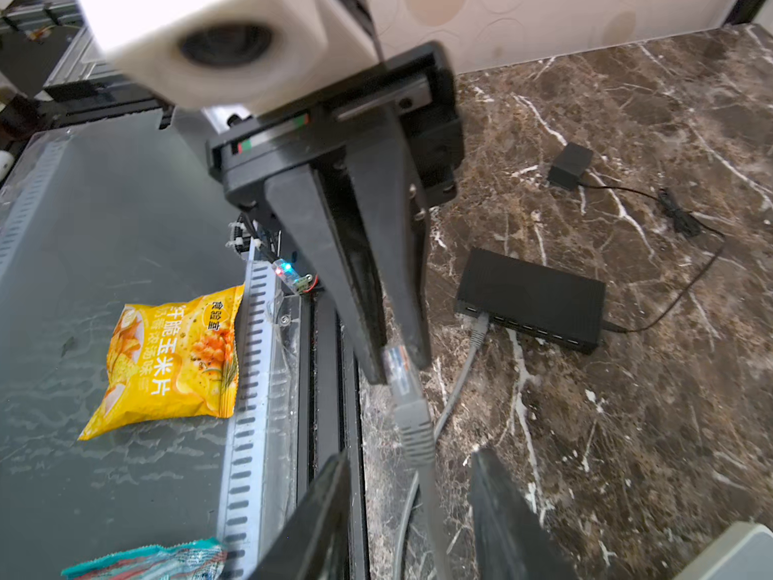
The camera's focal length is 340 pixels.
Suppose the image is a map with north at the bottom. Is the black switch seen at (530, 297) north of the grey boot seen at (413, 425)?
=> no
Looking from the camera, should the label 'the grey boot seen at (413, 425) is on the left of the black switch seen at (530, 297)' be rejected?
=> no
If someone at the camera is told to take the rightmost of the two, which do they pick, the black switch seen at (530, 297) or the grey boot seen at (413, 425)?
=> the black switch
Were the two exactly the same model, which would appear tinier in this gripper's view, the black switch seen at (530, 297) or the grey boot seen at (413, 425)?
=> the black switch
